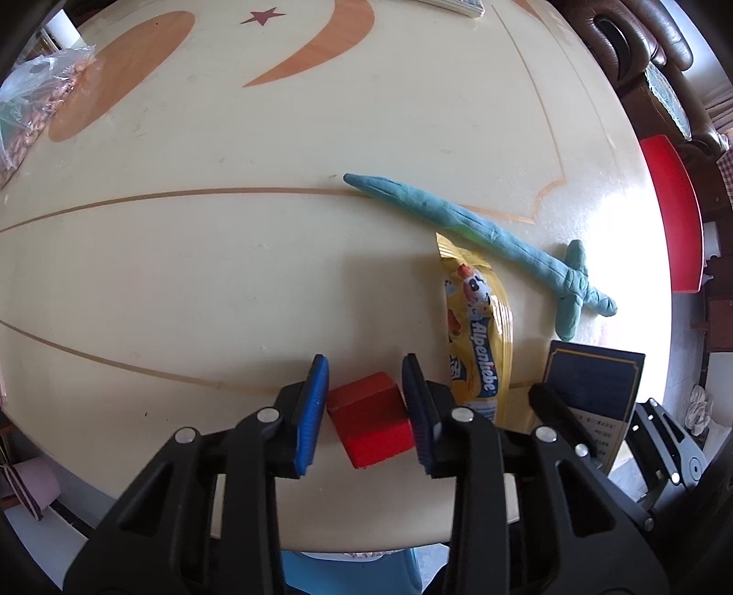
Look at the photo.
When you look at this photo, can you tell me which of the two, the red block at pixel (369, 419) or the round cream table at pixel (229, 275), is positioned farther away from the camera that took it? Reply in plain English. It would be the round cream table.
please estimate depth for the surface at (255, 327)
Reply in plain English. Roughly 12.7 cm from the viewpoint.
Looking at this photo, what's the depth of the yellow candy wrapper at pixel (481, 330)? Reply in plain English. Approximately 11.4 cm.
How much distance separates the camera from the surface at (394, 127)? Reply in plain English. 14.4 cm from the camera.
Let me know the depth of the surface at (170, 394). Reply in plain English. Close to 11.8 cm.
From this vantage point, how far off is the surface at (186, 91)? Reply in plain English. 12.9 cm, roughly.
